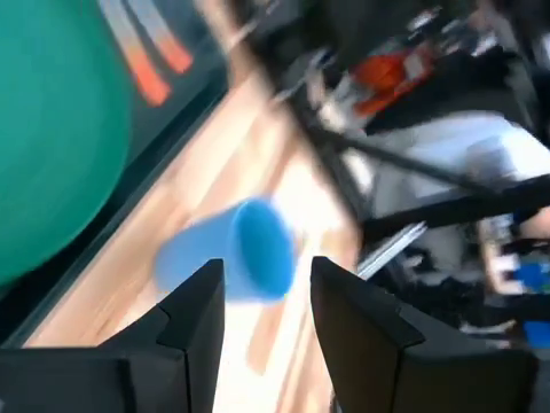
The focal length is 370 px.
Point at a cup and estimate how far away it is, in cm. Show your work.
Position in the image: (245, 236)
Opposite edges: (159, 250), (292, 250)
Apparent size = 292 - 159 = 133 px
Actual size ≈ 11.6 cm
Distance = focal length * actual size / apparent size = 370 * 11.6 / 133 = 32.3 cm
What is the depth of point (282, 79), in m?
0.567
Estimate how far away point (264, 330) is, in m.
0.416
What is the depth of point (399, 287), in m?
0.755
